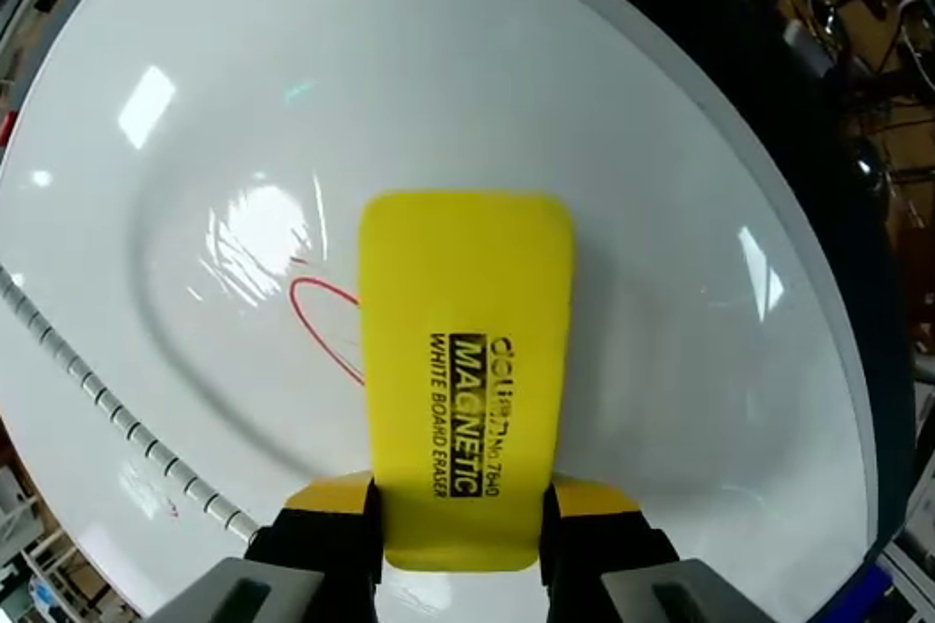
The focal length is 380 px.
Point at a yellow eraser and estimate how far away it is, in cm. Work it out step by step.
Location: (462, 270)
Opposite edges: (366, 381), (563, 381)
Size in the image = 563 − 366 = 197 px
Actual size ≈ 4.4 cm
Distance from the camera = focal length × actual size / size in the image = 380 × 4.4 / 197 = 8.5 cm
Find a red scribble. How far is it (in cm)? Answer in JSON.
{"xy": [313, 281], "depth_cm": 11.4}
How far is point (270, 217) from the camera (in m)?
0.112
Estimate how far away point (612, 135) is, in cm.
10.2
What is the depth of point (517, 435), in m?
0.083
